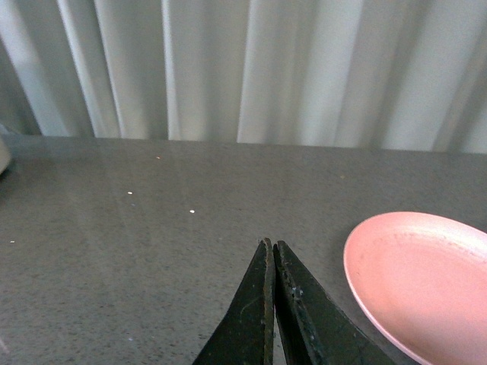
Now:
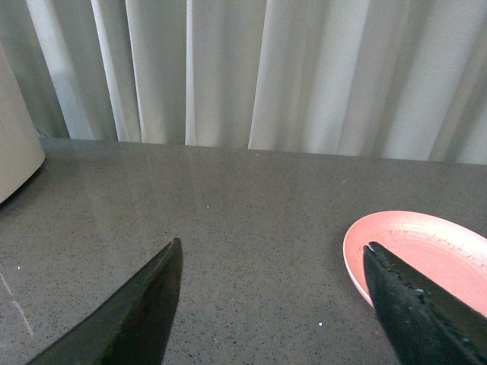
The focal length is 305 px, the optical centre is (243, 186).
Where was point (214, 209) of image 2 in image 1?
[199, 214]
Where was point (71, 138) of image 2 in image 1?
[42, 133]
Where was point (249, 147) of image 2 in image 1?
[239, 140]
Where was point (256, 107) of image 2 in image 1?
[244, 97]
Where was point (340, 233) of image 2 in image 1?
[340, 238]
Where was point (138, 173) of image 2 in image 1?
[115, 174]
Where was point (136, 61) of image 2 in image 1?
[108, 48]
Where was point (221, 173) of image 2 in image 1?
[208, 171]
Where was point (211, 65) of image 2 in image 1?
[193, 51]
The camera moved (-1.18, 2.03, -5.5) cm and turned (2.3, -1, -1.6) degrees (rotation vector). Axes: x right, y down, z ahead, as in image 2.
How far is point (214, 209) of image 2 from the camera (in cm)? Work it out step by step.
In image 1: (199, 214)
Lens distortion: small
With the camera's turn undone = (199, 214) rotated by (-2.3, 1, 1.6) degrees = (203, 225)
Parallax in y = 225 - 209 = 16 px
Pixels from centre = 225 - 186 = 39 px
Depth = (focal length * move down - pixels from centre * move ahead) / parallax = (305 * 2.03 - 39 * (-5.5)) / 16 = (619.15 - (-214.5)) / 16 = 833.65 / 16 = 52.1 cm
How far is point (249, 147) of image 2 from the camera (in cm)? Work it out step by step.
In image 1: (239, 140)
Lens distortion: small
With the camera's turn undone = (239, 140) rotated by (-2.3, 1, 1.6) degrees = (245, 152)
Parallax in y = 152 - 147 = 5 px, too small to triangulate
Estimated depth: about 72.9 cm
